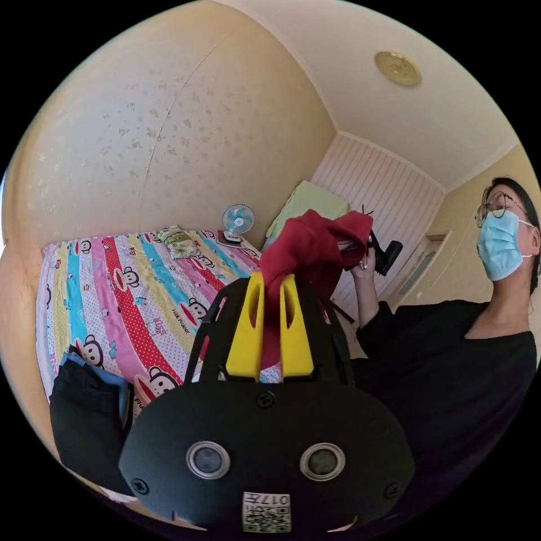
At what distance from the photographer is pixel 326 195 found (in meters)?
2.32

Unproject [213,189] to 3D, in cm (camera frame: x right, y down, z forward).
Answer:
(-62.3, -91.8, 146.4)

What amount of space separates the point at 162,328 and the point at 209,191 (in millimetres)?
1390

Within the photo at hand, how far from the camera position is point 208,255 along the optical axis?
138.9 centimetres

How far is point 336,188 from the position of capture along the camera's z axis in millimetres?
2514

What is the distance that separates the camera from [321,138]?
2077 millimetres

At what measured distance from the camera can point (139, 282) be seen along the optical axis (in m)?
0.77

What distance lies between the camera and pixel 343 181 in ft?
7.98

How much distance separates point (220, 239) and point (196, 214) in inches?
15.02

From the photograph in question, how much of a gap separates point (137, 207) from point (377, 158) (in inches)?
139.37

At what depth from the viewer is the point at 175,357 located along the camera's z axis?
59.2cm

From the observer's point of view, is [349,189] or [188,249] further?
[349,189]

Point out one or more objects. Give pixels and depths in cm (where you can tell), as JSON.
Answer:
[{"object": "bed", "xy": [141, 298], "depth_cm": 70.3}, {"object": "dark folded garment", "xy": [90, 417]}, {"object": "small fan", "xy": [238, 221], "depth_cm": 165.1}, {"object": "red long sleeve", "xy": [315, 242]}]

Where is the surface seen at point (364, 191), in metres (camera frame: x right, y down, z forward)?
(1.639, -1.492, 2.302)

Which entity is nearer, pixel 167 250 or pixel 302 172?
pixel 167 250

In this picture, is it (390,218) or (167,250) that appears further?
(390,218)

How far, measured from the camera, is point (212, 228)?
181.9 centimetres

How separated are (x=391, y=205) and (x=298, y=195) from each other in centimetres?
168.0
